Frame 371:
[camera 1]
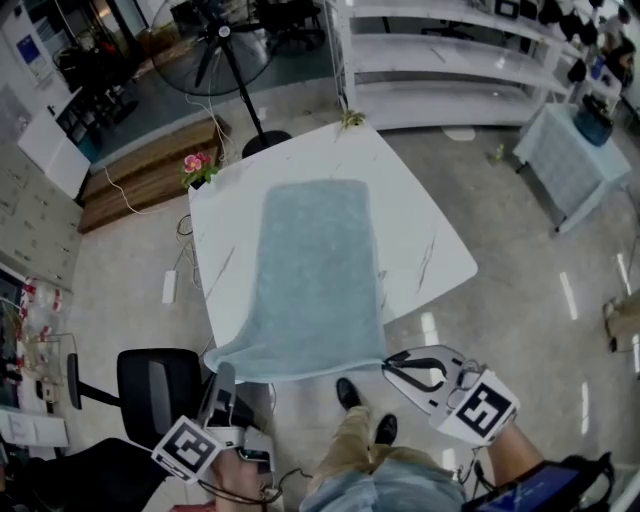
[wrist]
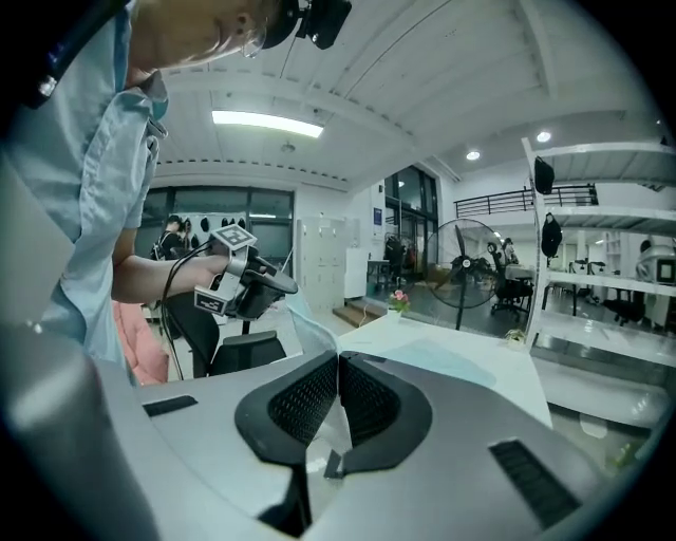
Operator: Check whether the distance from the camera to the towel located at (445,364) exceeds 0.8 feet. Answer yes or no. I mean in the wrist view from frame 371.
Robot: Yes.
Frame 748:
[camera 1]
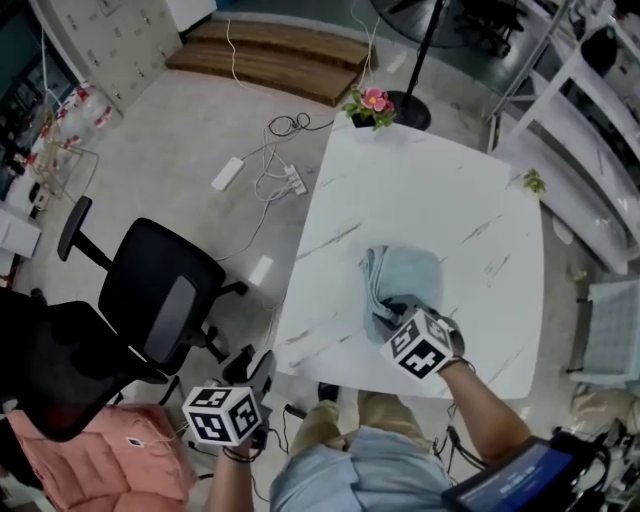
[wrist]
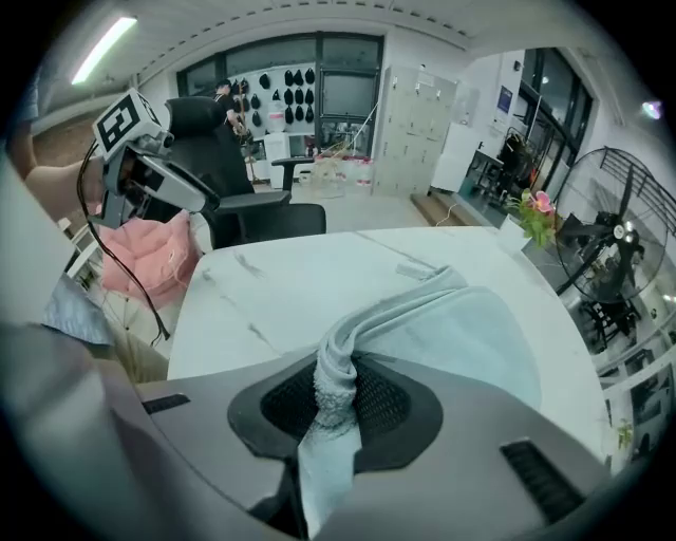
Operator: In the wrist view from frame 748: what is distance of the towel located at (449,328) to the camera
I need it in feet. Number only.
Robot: 0.5
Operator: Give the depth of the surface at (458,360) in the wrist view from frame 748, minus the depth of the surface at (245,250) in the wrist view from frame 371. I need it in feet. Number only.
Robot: -0.4
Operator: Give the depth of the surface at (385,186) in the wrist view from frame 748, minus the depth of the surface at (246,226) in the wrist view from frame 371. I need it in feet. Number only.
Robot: -2.3
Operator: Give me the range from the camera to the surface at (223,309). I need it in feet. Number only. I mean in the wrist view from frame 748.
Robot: 0.5
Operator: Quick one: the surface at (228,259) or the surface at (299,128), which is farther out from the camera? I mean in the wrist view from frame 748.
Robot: surface at (299,128)
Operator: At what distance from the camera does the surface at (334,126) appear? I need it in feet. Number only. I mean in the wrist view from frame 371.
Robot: 5.6
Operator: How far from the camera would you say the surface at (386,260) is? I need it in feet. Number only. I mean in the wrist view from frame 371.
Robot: 12.9
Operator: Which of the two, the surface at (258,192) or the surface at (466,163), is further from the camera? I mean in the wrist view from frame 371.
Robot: surface at (466,163)
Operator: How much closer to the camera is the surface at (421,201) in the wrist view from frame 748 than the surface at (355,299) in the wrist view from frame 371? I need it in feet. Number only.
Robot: 4.3
